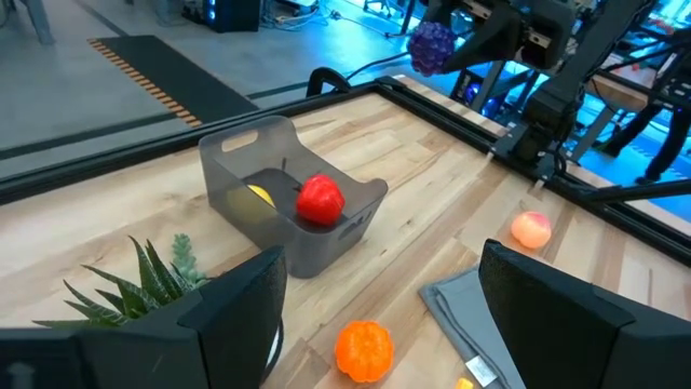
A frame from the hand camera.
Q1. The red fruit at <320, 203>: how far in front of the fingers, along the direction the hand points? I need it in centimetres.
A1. 29.5

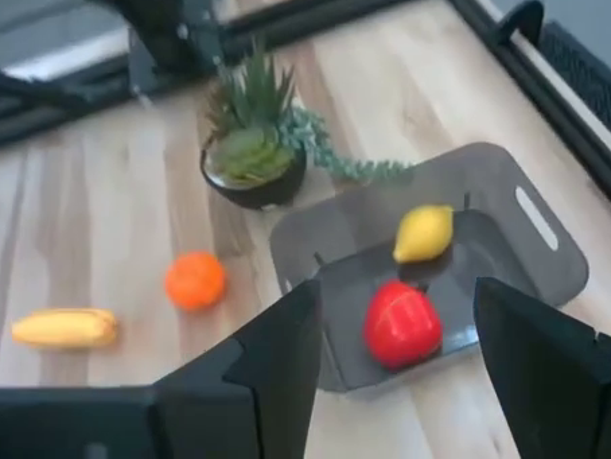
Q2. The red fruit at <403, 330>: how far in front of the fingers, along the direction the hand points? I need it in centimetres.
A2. 16.2

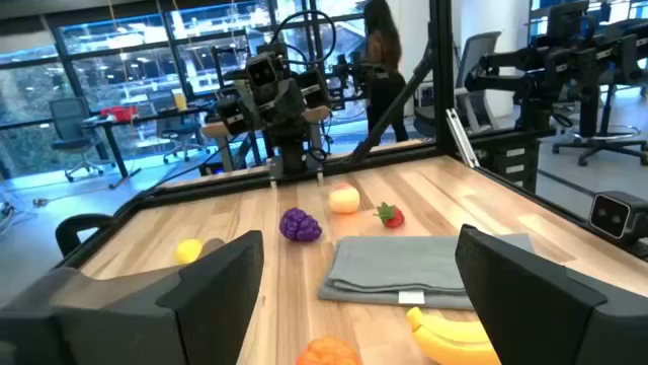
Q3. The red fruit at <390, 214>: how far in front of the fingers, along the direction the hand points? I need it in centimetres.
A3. 34.5

